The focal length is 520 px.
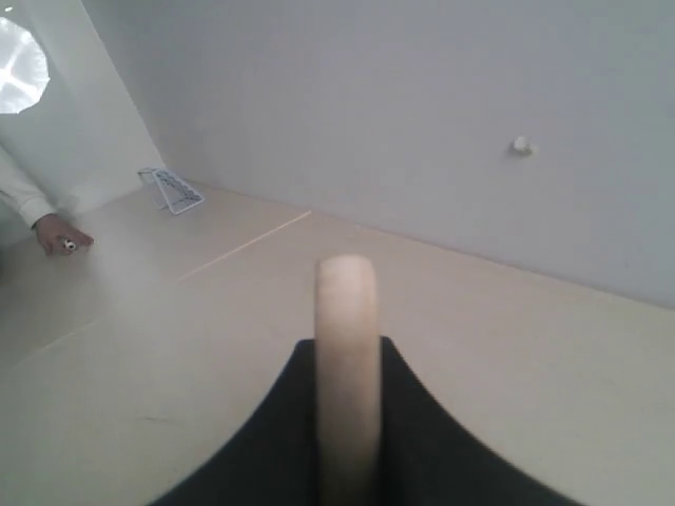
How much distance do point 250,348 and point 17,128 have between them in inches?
70.77

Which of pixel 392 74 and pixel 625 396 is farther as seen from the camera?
pixel 392 74

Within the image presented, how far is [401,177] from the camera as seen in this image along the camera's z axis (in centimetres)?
61.3

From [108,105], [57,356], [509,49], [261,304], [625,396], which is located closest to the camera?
[625,396]

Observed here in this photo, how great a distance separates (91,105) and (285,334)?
1829 mm

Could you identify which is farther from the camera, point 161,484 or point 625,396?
point 161,484

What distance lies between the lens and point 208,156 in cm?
143.0

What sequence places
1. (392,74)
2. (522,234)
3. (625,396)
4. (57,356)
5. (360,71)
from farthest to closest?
1. (57,356)
2. (360,71)
3. (392,74)
4. (522,234)
5. (625,396)

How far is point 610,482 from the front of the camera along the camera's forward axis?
27.6 cm

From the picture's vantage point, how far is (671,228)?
35.1 centimetres

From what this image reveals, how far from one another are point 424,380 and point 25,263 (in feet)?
4.63

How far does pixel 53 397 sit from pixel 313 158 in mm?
470

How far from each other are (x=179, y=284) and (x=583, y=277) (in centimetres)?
59.4

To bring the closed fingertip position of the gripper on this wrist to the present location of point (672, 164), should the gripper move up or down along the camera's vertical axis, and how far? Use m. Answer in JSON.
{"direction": "up", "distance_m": 0.076}

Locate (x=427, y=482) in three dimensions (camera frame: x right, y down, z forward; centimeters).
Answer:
(1.2, 3.2, 6.8)

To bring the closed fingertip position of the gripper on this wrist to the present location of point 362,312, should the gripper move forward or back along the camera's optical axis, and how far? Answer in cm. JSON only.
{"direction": "back", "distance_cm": 3.1}

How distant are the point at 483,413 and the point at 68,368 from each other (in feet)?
1.80

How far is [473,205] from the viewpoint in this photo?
0.52m

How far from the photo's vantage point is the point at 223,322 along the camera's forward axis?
633 millimetres

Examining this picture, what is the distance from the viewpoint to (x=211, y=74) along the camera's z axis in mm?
1065

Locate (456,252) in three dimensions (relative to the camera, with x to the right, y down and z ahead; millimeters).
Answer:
(135, 22, 581)

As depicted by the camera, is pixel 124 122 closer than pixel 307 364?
No

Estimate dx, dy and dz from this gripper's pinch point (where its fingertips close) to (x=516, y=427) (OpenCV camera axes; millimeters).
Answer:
(113, 89, 211)

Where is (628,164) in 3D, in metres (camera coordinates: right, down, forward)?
(0.198, -0.046, 0.356)

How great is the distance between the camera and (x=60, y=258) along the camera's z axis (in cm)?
134.8

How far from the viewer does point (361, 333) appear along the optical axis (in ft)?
0.29

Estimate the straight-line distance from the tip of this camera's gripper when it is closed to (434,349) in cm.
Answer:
33.0
